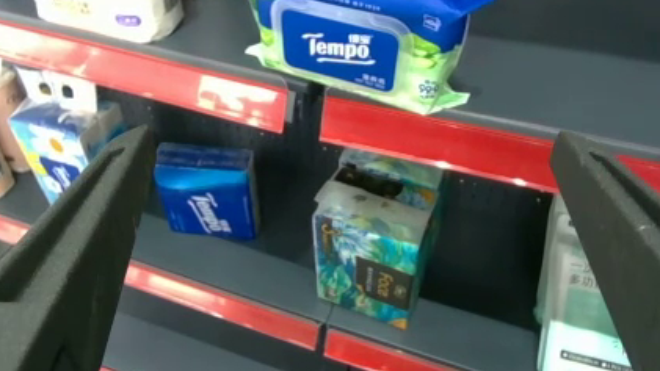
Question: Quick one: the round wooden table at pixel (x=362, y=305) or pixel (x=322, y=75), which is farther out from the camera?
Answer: Round wooden table not found

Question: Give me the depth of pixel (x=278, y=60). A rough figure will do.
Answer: 40 cm

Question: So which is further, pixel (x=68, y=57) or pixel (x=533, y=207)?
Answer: Pixel (x=533, y=207)

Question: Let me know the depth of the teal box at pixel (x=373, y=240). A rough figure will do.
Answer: 56 cm

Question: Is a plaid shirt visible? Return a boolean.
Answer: False

